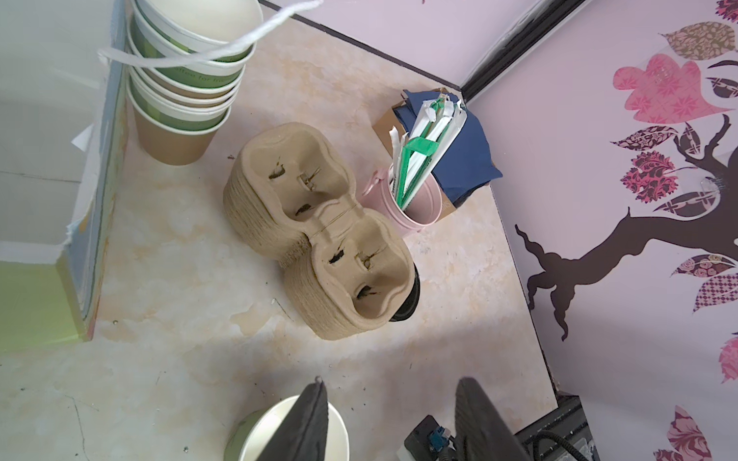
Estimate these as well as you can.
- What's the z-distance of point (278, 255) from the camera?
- About 362 mm from the camera.
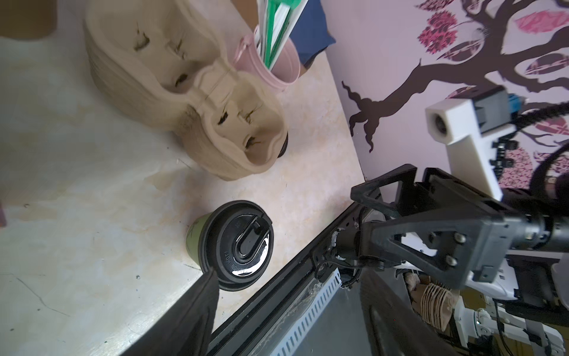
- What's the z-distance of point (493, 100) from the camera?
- About 152 mm from the camera.
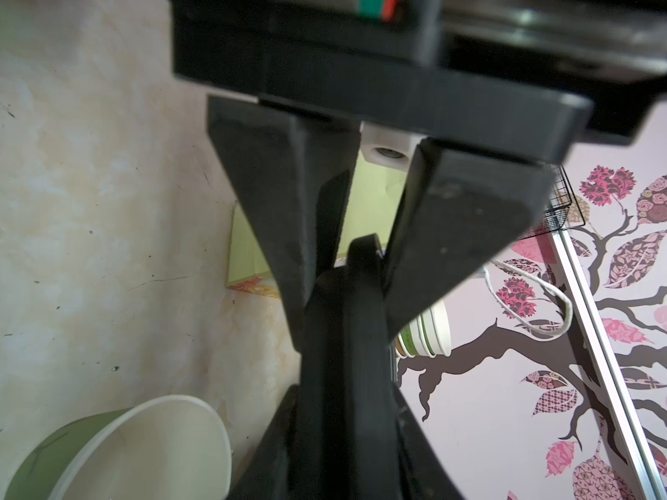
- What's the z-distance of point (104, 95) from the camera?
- About 270 mm from the camera.
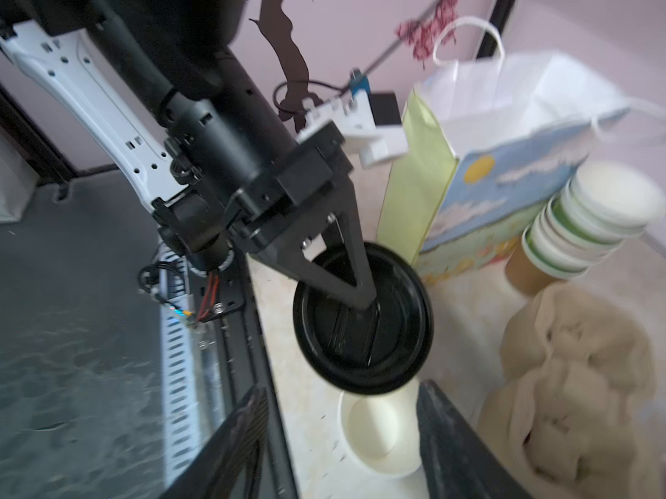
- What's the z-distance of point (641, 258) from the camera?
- About 487 mm from the camera.
